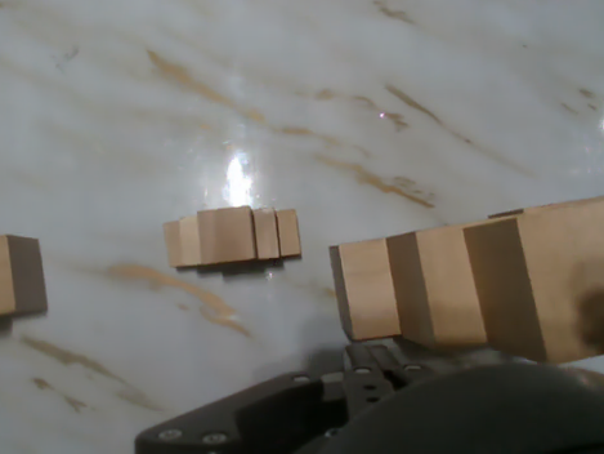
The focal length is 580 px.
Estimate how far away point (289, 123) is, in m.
0.414
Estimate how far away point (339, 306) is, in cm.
39.8
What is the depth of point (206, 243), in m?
0.318
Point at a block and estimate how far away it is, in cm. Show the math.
Location: (10, 290)
Edges: (4, 235), (13, 312)
Size in pixels = sqrt((13 - 4)**2 + (312 - 235)**2) = 78 px
True size ~ 4.7 cm
Distance from the camera = focal length * true size / size in pixels = 580 * 4.7 / 78 = 34.9 cm
